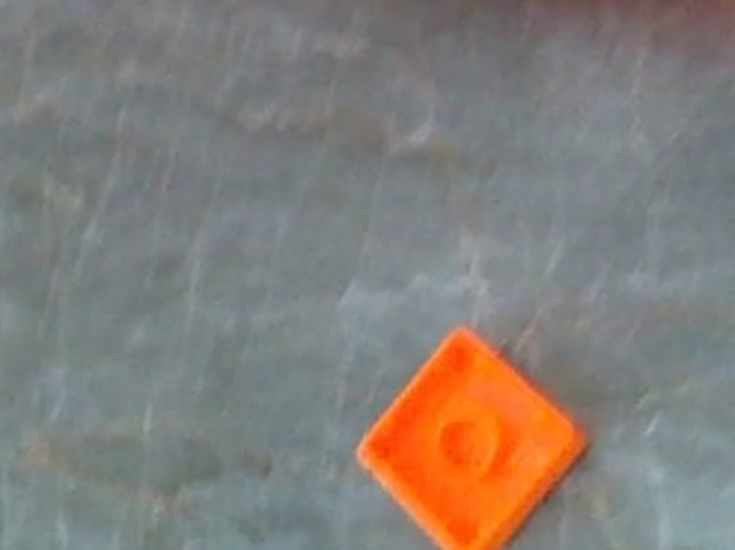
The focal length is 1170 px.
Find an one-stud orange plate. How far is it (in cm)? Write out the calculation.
Position in the image: (471, 441)
Edge pixels: (410, 513), (528, 383)
Apparent size = √((528 − 410)² + (513 − 383)²) = 176 px
True size ≈ 3.3 cm
Depth = focal length × true size ÷ apparent size = 1170 × 3.3 ÷ 176 = 21.9 cm
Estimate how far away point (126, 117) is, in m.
0.31
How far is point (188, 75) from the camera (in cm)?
30.4
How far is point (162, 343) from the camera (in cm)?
28.0
